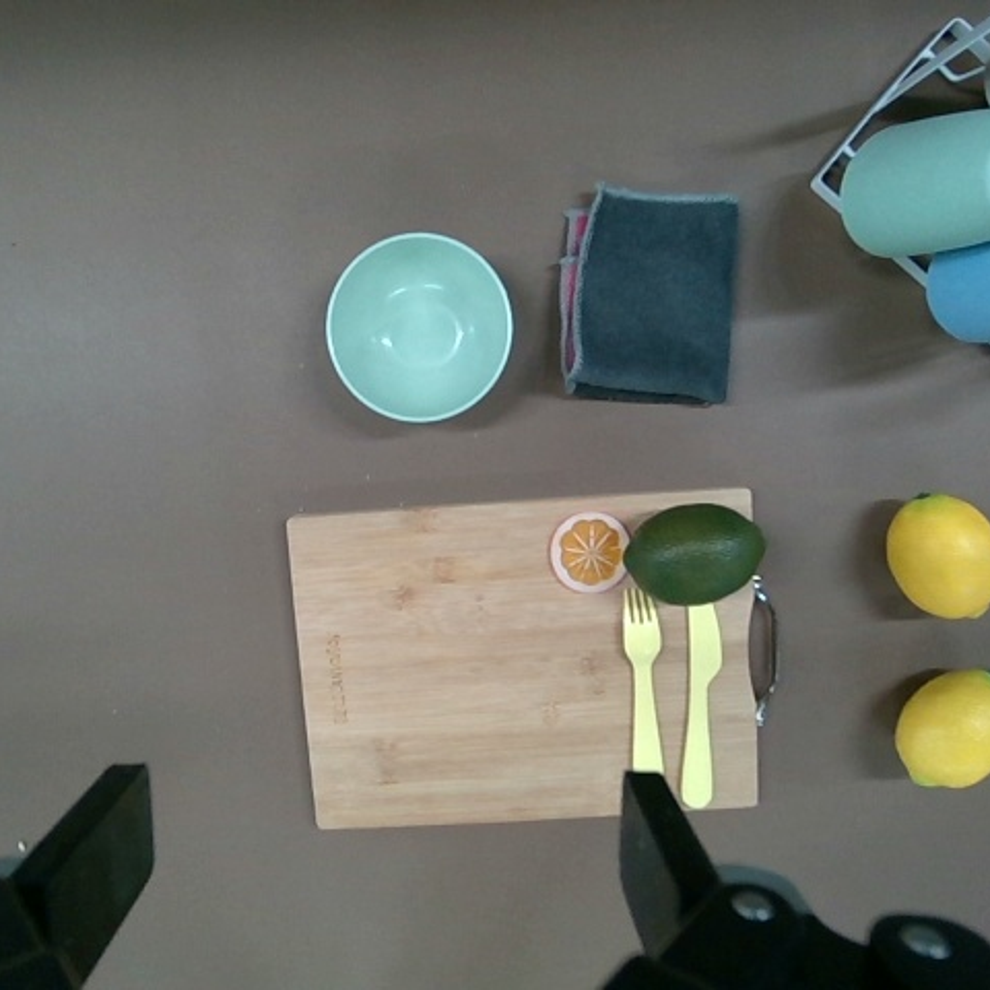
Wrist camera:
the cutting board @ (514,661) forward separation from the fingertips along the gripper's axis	404 mm.
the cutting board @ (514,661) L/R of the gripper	Right.
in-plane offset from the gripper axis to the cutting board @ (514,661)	Right by 64 mm, then down by 105 mm.
